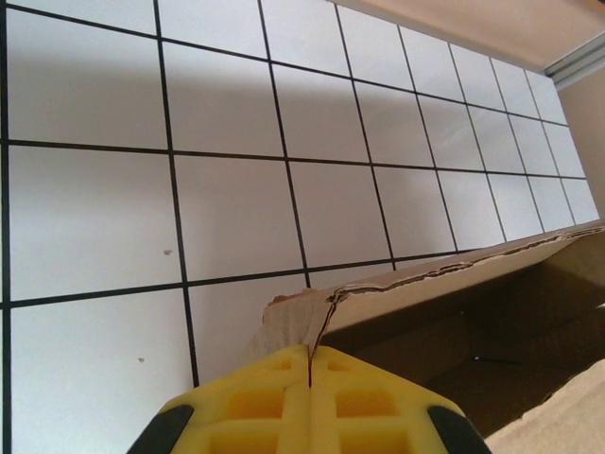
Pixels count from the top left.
What's the camera's distance to pixel (x=213, y=270)? I need it in cm.
27.3 cm.
Pixel (x=220, y=235) is how far from pixel (x=29, y=40)? I need it in cm.
18.4 cm.
Could you estimate how far pixel (x=29, y=40) is from the camera? I need it in cm.
25.1 cm.
At what distance from the camera does pixel (x=220, y=235) appear? I need it in cm.
28.3 cm.
Estimate depth: pixel (x=51, y=234). I need it in cm.
22.8 cm.
I want to know how far pixel (x=117, y=175) is from pixel (x=213, y=270). I need it in cm.
9.3 cm.
How far is pixel (x=280, y=41) beyond pixel (x=117, y=175) as seen from the camera? I need it in cm.
10.9 cm.
